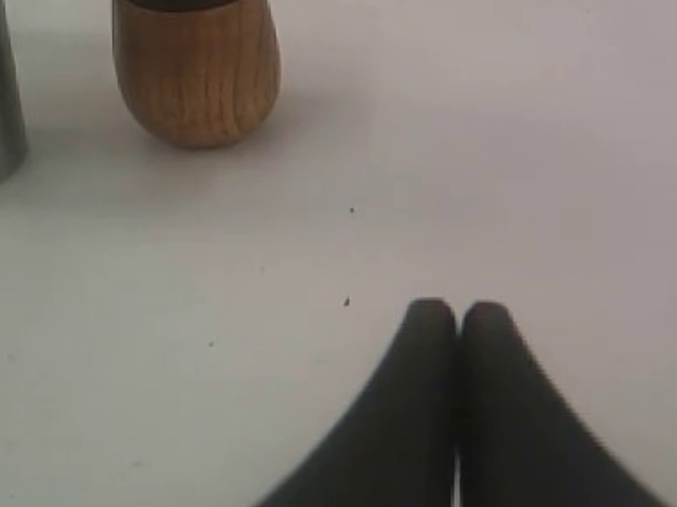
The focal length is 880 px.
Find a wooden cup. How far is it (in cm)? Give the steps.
Position in the image: (195, 32)
Edges: (113, 50), (278, 50)
Size in the image = 278 - 113 = 165 px
Physical size ≈ 8.0 cm
Distance from the camera = focal length · physical size / size in the image = 880 · 8.0 / 165 = 42.7 cm
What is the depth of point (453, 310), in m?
0.367
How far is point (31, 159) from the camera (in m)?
0.441
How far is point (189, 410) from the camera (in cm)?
32.2
